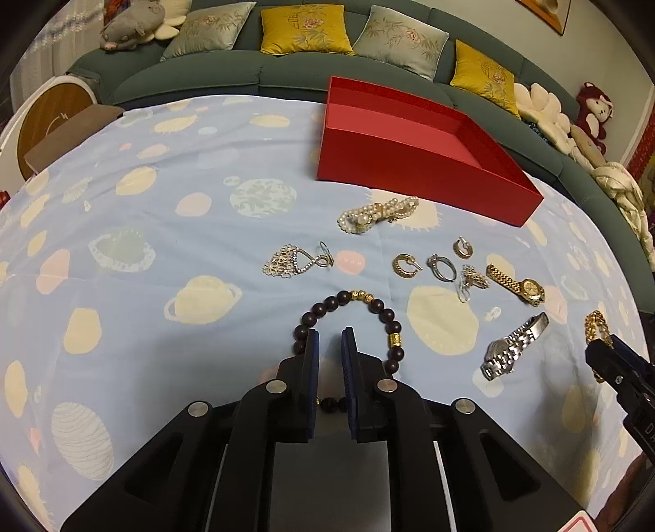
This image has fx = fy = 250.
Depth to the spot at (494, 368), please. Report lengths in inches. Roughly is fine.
5 in

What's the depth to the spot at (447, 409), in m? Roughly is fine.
0.07 m

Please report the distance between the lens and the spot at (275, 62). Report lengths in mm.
650 mm

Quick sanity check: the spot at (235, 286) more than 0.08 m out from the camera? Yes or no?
yes

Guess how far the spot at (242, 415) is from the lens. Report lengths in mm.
61 mm

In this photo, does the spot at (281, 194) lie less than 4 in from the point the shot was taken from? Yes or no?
no

